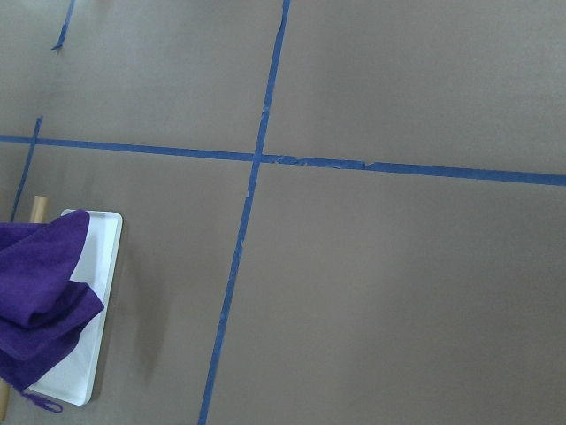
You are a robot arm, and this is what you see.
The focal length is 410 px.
How far off is the spot at (252,298) from the towel at (35,293)? Measure in centimeters. -> 22.7 cm.
What's the depth to the spot at (252,298)? Measure in centimeters. -> 45.4 cm.
Relative to the spot at (460,253), how far back does the spot at (350,24) sit? Measure in centimeters. -> 9.1 cm.
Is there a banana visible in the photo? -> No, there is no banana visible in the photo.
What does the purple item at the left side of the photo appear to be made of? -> The purple item appears to be made of soft woven fabric.
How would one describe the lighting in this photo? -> Dim and fairly even
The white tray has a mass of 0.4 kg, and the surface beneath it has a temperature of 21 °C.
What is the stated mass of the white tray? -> The stated mass of the white tray is 0.4 kg.
How far away does the towel at (35,293) sit from the point where this was shot? Measure in centimeters. -> 42.8 cm.
